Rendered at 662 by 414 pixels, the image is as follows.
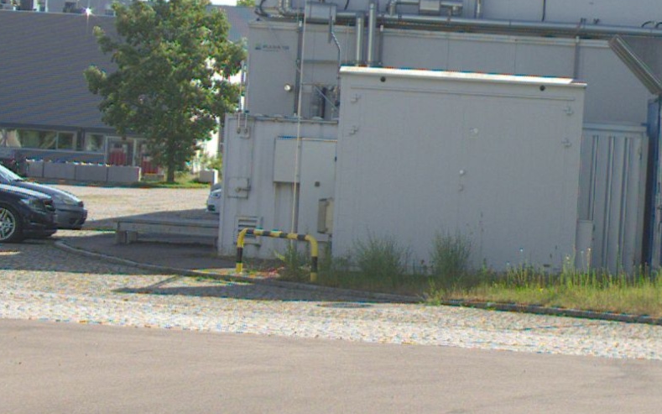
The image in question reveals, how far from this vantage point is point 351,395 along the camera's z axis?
17.0 metres

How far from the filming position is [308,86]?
141 ft

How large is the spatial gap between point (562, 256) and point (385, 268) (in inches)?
96.0

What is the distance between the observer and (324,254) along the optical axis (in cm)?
3628

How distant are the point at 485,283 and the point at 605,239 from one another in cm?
280

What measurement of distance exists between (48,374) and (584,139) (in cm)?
1941

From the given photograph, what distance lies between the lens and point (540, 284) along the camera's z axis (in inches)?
1334

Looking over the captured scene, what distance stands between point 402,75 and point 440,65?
257 inches

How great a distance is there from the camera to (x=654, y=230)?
39.2 metres

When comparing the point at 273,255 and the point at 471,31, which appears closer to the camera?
the point at 273,255

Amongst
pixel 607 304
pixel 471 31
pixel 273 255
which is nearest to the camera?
pixel 607 304

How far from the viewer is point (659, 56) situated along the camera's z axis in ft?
122

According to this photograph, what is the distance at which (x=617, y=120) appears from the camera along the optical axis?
39.2 metres

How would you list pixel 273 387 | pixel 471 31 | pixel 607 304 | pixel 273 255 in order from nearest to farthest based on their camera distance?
pixel 273 387
pixel 607 304
pixel 273 255
pixel 471 31

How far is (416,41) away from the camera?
42.9 meters

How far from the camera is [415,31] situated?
141 feet

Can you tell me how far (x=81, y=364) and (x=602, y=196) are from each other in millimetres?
21144

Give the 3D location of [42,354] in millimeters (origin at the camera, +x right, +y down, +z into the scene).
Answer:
(-1938, 982, 19271)

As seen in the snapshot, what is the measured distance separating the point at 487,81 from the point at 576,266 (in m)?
2.58

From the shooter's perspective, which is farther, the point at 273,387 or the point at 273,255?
the point at 273,255

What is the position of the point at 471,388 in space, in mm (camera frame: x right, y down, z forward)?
(898, 1152, 18425)

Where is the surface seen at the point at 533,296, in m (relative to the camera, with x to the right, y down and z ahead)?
(2.34, 1.02, 33.26)

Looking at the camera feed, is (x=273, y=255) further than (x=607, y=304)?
Yes
